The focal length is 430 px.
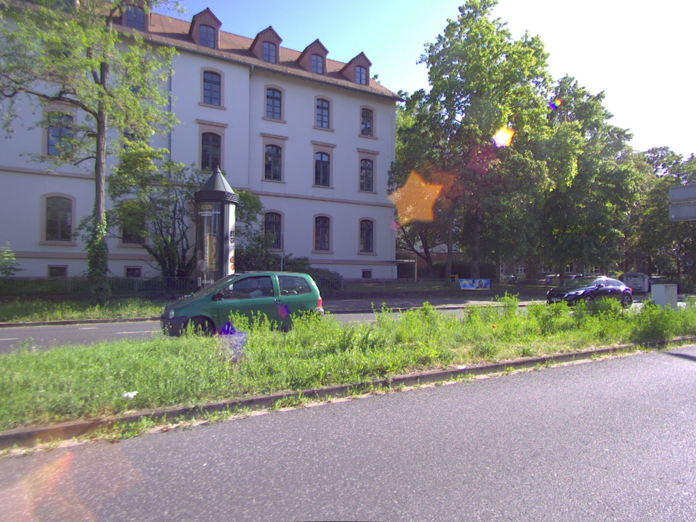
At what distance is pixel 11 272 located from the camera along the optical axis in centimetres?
2049

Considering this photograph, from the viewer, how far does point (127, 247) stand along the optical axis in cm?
2301

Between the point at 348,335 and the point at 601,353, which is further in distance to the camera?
the point at 601,353

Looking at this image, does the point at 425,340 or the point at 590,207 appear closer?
the point at 425,340

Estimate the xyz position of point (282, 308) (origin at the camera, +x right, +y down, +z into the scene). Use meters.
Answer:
(-1.40, 0.96, 9.08)

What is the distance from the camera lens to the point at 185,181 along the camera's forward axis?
20681 mm

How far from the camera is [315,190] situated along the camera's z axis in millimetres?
28447

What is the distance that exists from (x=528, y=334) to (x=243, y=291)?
223 inches

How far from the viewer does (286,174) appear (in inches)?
1083

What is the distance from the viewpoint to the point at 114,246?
894 inches

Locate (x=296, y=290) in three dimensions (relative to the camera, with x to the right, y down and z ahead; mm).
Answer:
(-1140, 634, 9493)

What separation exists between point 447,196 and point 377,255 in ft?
20.6

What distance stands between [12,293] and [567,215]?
33520 millimetres

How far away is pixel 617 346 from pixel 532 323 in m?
1.51

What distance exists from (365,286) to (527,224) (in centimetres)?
1321

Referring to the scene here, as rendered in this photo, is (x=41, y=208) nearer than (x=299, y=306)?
No

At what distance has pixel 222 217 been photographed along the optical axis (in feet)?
53.1

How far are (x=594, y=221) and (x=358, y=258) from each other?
17.8 metres

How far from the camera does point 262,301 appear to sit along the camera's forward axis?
8.92 metres

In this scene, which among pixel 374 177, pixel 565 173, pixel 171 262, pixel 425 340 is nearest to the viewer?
pixel 425 340

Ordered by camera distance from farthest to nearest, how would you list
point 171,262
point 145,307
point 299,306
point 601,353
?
point 171,262 → point 145,307 → point 299,306 → point 601,353

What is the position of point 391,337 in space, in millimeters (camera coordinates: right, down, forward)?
(732, 1263, 7331)

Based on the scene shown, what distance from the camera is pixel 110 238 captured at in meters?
22.7
